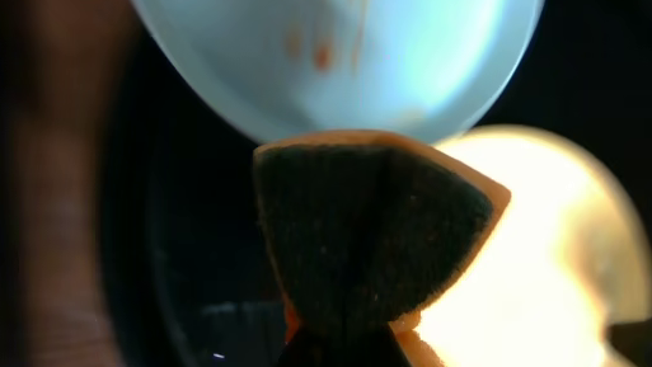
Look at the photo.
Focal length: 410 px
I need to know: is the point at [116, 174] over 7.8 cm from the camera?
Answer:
Yes
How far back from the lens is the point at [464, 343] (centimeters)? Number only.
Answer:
20.4
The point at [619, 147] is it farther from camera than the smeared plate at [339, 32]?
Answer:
Yes
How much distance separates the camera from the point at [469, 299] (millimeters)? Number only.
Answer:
204
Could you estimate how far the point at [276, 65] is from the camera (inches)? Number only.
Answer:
6.9
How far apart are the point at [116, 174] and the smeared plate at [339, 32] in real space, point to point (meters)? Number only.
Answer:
0.111
